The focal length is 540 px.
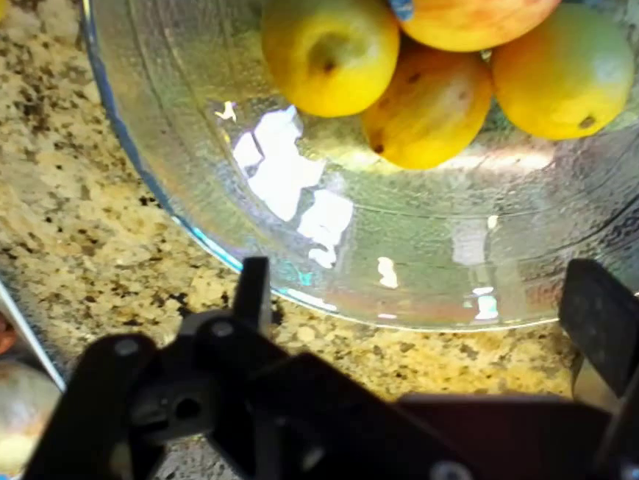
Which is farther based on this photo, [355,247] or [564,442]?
[355,247]

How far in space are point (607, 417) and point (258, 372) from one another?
0.061 m

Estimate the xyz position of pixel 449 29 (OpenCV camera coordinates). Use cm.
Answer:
(5.1, -8.2, 20.9)

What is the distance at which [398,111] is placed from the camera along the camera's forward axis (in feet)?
0.823

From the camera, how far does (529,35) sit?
0.770 feet

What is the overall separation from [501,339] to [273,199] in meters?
0.255

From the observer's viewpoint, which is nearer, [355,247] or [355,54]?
[355,54]

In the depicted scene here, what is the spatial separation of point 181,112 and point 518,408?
198 millimetres

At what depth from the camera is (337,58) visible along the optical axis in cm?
21.8

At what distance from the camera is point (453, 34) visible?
21.1 centimetres

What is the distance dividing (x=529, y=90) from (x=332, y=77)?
0.292 feet

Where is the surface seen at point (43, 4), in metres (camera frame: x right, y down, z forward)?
(-0.149, -0.127, 0.290)

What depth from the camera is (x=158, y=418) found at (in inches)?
4.47

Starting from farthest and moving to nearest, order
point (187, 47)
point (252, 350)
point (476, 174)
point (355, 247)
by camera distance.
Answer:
point (476, 174) > point (355, 247) > point (187, 47) > point (252, 350)

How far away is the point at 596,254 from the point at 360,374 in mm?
242

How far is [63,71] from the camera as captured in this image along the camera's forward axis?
1.028 ft

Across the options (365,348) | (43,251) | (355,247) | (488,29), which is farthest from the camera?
(365,348)

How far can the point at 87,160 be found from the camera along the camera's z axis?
0.353 meters

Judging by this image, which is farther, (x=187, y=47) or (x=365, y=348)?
(x=365, y=348)

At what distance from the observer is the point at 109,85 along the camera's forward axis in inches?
8.15

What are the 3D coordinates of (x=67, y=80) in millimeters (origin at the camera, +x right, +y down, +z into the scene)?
(-149, -94, 317)

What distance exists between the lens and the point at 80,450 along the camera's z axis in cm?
8.2

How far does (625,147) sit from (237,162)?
8.93 inches
